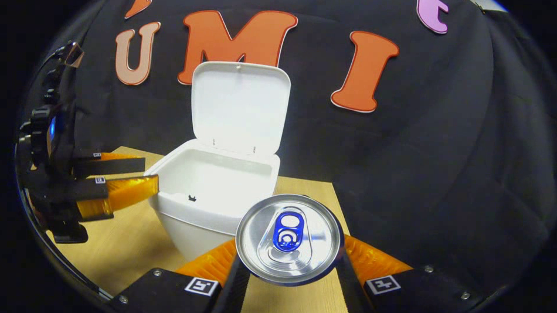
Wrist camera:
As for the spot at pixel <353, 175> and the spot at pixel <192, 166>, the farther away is the spot at pixel <353, 175>.
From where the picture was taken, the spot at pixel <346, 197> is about 30.0 inches away.
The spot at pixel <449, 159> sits 17.4 inches from the camera.
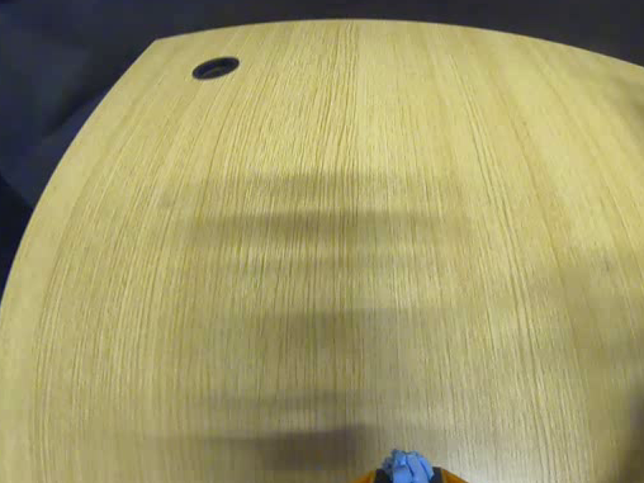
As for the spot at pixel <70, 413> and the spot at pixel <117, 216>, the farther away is the spot at pixel <117, 216>.
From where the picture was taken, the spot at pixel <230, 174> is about 11.9 inches away.
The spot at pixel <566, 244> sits 9.9 inches from the camera.
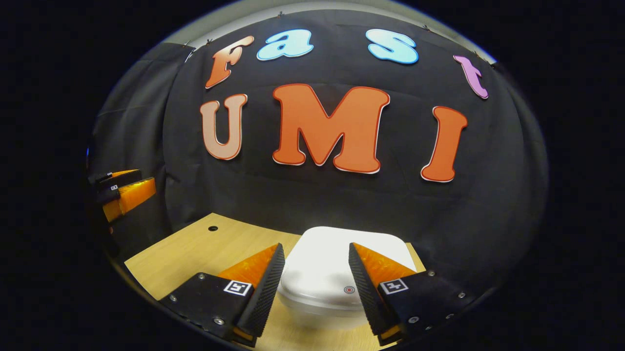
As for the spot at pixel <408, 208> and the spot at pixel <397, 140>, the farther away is the spot at pixel <408, 208>.
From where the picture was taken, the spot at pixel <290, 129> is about 17.3 inches away.
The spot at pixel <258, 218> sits 25.5 inches from the camera.
